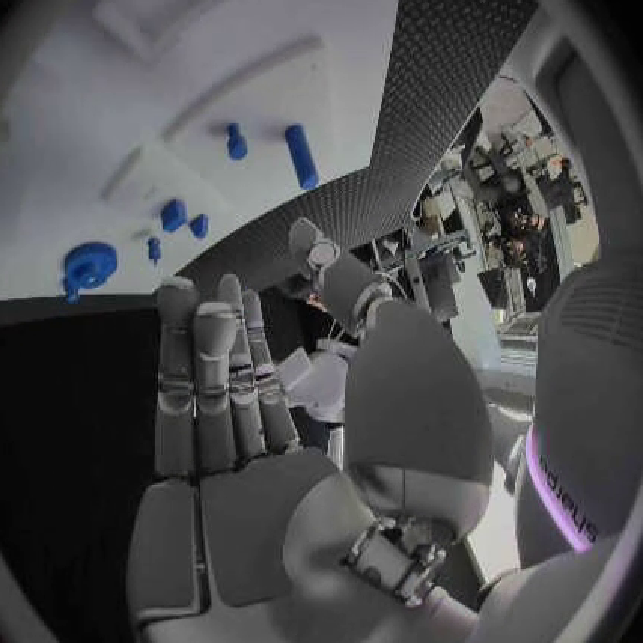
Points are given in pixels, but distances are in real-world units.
The segment joining pixel 232,140 and pixel 295,143 has a length of 47 mm.
distance from pixel 178,199 to pixel 348,232 is roughly 384 mm
distance from pixel 173,134 to pixel 214,121 is roughly 28 mm
In this photo, of pixel 326,226 and pixel 214,121, the more distant one is pixel 326,226.
Relative to the camera, pixel 348,232 sits at a depth of 462 mm.
From the viewpoint of this photo, pixel 232,140 is 102 mm away.
